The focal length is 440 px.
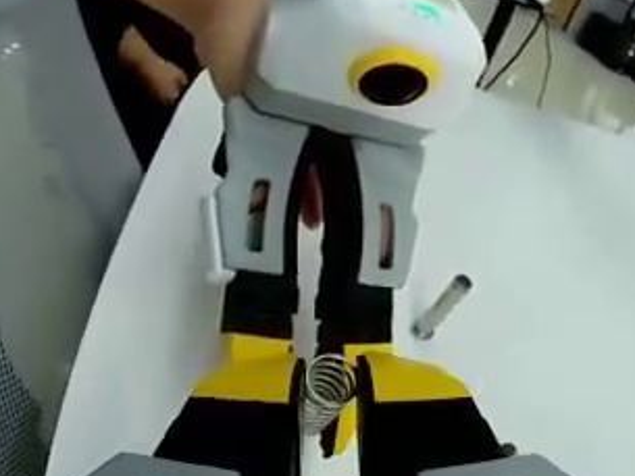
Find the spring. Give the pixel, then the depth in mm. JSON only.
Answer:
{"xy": [323, 393], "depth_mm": 124}

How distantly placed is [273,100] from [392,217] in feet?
0.211

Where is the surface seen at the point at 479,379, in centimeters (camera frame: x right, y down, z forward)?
(10.6, 9.7, 26.9)

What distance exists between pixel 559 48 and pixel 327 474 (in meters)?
4.466

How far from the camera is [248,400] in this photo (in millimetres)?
88

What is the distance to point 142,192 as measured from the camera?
0.991 ft

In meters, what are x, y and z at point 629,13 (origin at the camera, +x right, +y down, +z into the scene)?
(3.285, -2.173, 3.281)

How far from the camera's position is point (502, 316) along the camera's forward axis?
1.012 ft

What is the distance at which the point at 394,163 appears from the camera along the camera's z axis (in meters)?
0.173

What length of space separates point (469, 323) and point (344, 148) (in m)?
0.187

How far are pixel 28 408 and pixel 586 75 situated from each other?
14.004 feet

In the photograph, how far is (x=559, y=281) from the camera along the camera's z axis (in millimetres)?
348

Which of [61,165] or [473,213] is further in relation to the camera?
[473,213]

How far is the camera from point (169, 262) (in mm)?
271

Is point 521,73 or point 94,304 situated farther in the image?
point 521,73

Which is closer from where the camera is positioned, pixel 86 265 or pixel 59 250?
pixel 59 250

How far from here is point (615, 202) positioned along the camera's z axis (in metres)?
0.467

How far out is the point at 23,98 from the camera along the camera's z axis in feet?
0.652
